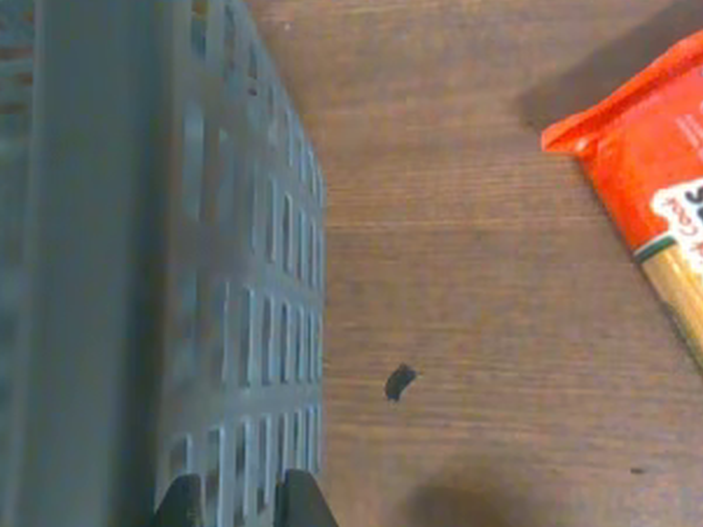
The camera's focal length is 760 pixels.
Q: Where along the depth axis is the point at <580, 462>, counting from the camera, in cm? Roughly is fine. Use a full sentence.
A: In this image, the depth of the point at <580, 462> is roughly 33 centimetres.
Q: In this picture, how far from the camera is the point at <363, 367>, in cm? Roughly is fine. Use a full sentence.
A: In camera coordinates, the point at <363, 367> has a depth of 36 centimetres.
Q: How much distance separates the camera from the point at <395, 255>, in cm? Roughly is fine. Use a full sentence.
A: The camera sees the point at <395, 255> at a depth of 36 centimetres.
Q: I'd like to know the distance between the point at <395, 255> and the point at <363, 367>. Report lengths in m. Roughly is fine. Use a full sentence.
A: From the point at <395, 255> to the point at <363, 367> it is 0.05 metres.
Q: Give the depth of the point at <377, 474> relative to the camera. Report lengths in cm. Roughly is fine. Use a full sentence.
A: In this image, the depth of the point at <377, 474> is roughly 35 centimetres.
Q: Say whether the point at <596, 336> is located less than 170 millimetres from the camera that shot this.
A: No
